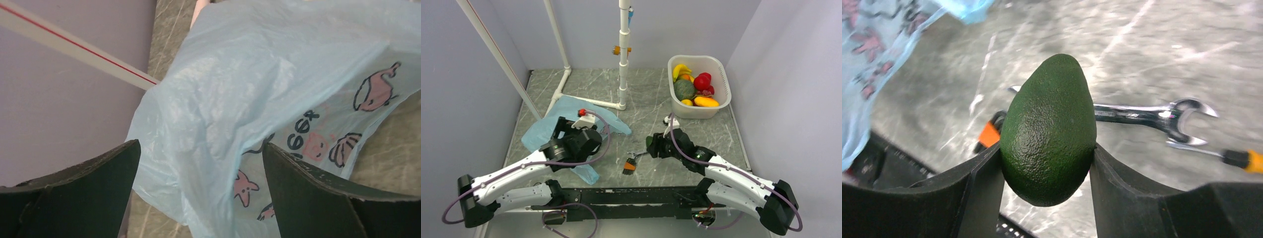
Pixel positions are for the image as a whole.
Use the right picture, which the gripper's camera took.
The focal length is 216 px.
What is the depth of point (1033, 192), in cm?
11.3
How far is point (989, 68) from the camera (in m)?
0.284
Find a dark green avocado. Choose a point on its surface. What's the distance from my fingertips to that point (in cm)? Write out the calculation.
Where the fingertips would meet: at (1047, 145), depth ~ 14.9 cm
Dark green avocado: at (1048, 129), depth ~ 11.2 cm
Ahead = object depth - fingertip depth = 11.2 - 14.9 = -3.7 cm
Right of the fingertips ~ 0.2 cm
Down from the fingertips ~ -1.3 cm
Straight-line distance = sqrt(ahead**2 + right**2 + down**2) = sqrt((-3.7)**2 + 0.2**2 + (-1.3)**2) = 3.9 cm
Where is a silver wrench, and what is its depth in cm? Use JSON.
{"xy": [1139, 113], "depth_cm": 21.5}
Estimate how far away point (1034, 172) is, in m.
0.110
